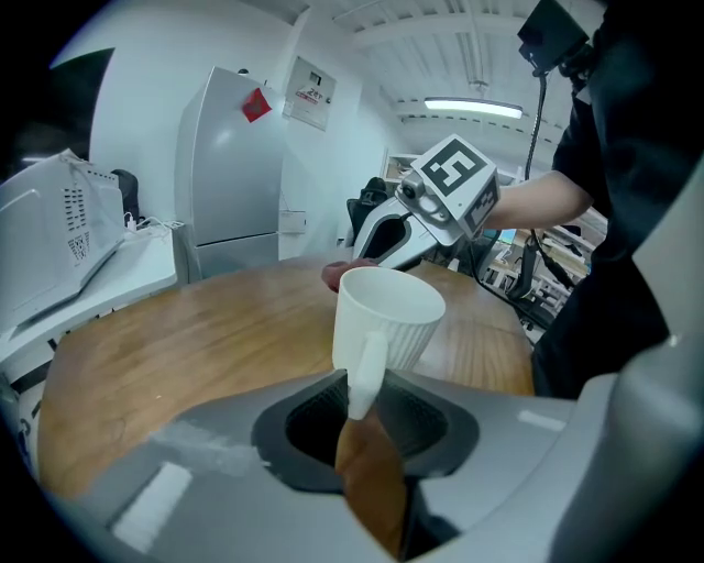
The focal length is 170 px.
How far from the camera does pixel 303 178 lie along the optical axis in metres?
1.230

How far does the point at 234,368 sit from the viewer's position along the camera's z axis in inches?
5.50

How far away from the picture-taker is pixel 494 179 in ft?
0.369

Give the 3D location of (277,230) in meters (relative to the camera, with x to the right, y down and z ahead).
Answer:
(-0.484, -0.338, 0.959)

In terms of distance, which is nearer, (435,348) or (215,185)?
(435,348)

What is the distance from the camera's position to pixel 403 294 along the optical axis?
0.513 feet

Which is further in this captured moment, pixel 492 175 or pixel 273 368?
pixel 273 368

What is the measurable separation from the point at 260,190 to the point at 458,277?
102.6 cm

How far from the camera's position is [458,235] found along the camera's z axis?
153 mm

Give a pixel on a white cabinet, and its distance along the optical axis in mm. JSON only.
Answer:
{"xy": [238, 165], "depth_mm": 602}

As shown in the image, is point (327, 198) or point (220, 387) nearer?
point (220, 387)

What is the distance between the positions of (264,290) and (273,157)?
88.2cm

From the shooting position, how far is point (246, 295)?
0.258 metres

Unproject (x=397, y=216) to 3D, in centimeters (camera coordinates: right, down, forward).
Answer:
(5.3, -8.6, 19.6)

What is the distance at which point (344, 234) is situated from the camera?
1.998 metres

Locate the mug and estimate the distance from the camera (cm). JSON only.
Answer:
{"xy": [387, 319], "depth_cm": 11.2}

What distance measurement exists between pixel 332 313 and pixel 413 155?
2623 mm

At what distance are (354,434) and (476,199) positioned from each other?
8.94 inches

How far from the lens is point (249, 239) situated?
0.820 metres
